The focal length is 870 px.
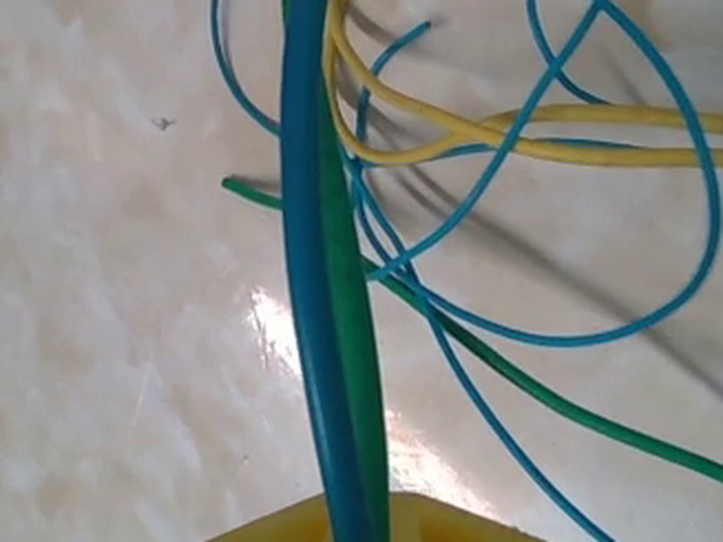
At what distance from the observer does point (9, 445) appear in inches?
10.59

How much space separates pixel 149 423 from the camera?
24.5cm

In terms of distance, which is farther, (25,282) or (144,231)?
(25,282)

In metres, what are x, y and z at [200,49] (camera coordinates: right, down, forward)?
(-0.044, -0.060, 0.233)

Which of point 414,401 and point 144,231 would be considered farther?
point 144,231

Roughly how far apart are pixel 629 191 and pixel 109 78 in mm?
149

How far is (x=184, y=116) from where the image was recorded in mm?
236

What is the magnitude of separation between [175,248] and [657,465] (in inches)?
5.27

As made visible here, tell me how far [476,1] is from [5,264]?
164 millimetres

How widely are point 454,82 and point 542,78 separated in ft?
0.069

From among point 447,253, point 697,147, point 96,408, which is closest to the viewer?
point 697,147

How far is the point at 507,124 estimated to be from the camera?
19.4cm

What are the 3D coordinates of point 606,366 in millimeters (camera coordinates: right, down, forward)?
(53, 20, 189)

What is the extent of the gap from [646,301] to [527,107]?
5.0 cm

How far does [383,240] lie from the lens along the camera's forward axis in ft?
0.692

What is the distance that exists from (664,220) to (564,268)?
2.4 centimetres

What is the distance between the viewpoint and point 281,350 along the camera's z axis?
0.226 meters

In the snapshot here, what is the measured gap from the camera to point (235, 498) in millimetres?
233

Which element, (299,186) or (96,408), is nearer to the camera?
(299,186)

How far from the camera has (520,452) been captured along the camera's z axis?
19.8cm

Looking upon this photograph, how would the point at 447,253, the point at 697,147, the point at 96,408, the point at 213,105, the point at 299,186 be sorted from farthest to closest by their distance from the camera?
the point at 96,408, the point at 213,105, the point at 447,253, the point at 697,147, the point at 299,186

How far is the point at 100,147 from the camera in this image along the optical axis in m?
0.250

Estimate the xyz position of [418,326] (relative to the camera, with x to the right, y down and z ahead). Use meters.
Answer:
(0.014, 0.013, 0.208)
